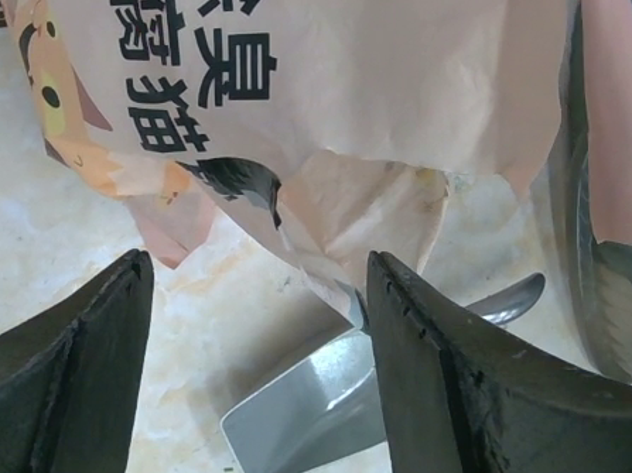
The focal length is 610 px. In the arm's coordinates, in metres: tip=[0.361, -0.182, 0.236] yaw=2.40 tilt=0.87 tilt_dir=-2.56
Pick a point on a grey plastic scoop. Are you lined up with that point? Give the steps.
Grey plastic scoop: pixel (304, 421)
Where the gripper would land, going straight down: (156, 209)
Offset right in the image ≈ 0.095 m
Offset up in the image ≈ -0.141 m
Image right, in the arm's axes = (cos(yaw), sin(yaw)) = (cos(2.40), sin(2.40)) = (-0.737, 0.675)
Image up, in the arm's axes = (-sin(yaw), cos(yaw)) = (-0.675, -0.737)
Move = offset right · image right + offset up · image up = 0.095 · (-0.737, 0.675) + (-0.141) · (-0.675, -0.737) = (0.025, 0.168) m
New position = tip + move = (0.361, -0.182) + (0.025, 0.168) = (0.386, -0.014) m
Distance to move = √(0.025² + 0.168²) = 0.170 m
Lined up (within 0.02 m)? 0.170 ≥ 0.02, so no
